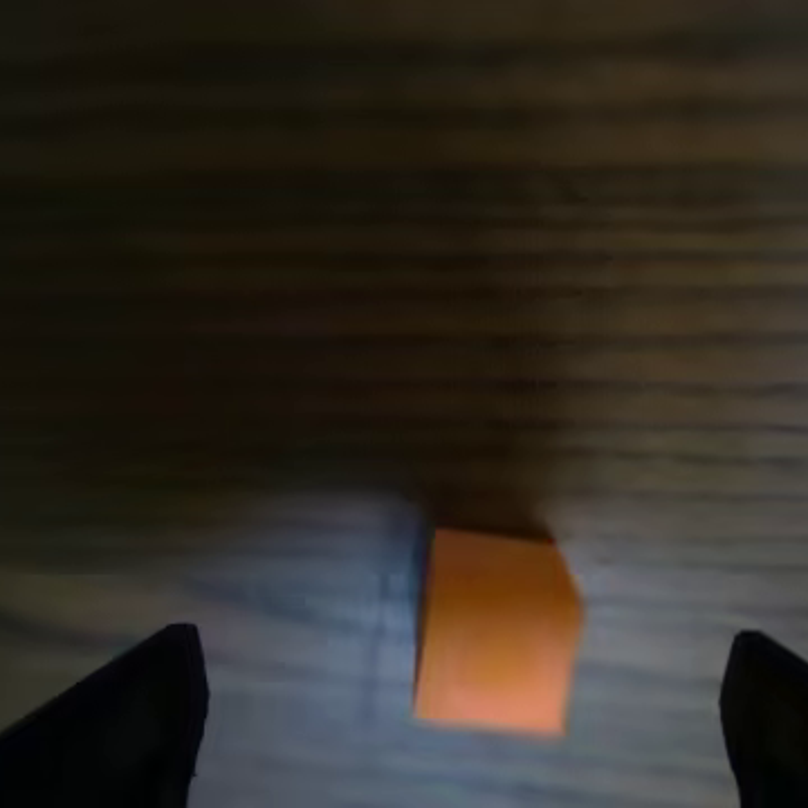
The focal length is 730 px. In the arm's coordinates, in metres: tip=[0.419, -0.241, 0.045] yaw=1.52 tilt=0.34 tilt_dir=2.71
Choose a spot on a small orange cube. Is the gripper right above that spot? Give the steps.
Small orange cube: pixel (499, 598)
Spot straight below the gripper: (446, 588)
Offset right in the image ≈ 0.009 m
Offset up in the image ≈ -0.003 m
Image right, in the arm's axes = (cos(yaw), sin(yaw)) = (cos(1.52), sin(1.52)) = (0.051, 0.999)
Image up, in the arm's axes = (-sin(yaw), cos(yaw)) = (-0.999, 0.051)
Move = offset right × image right + offset up × image up = 0.009 × (0.051, 0.999) + (-0.003) × (-0.999, 0.051) = (0.003, 0.009) m
Goal = tip + move = (0.419, -0.241) + (0.003, 0.009) = (0.422, -0.232) m
Length of the move = √(0.003² + 0.009²) = 0.009 m
Lined up (within 0.02 m)? 0.009 < 0.02, so yes
